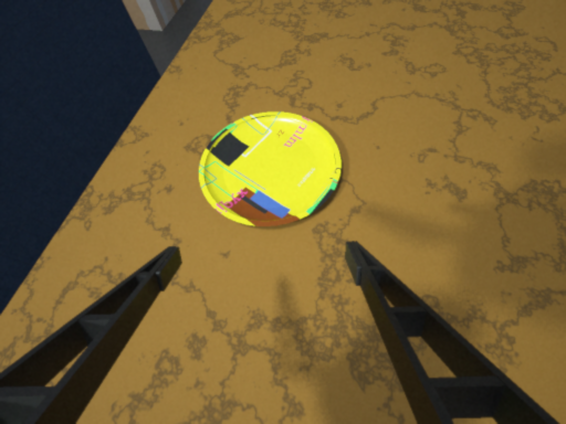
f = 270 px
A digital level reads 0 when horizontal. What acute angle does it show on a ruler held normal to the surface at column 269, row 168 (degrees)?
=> around 90 degrees
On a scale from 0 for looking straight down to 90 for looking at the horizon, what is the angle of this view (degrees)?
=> around 28 degrees
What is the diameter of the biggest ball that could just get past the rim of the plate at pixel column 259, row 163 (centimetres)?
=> around 12 centimeters
